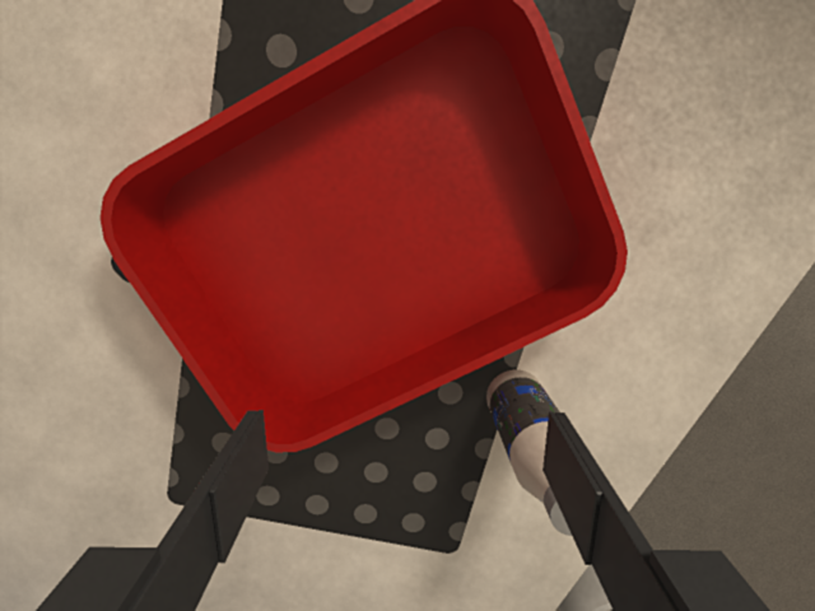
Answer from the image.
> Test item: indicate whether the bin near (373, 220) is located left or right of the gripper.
left
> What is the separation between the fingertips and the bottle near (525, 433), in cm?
The bottle near (525, 433) is 17.7 centimeters away.
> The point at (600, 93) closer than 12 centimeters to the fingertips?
Nope.
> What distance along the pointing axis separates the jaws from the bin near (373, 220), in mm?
223 millimeters more.
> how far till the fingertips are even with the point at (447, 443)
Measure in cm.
Still 22.3 centimeters.
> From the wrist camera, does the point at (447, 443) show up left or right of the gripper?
The answer is right.
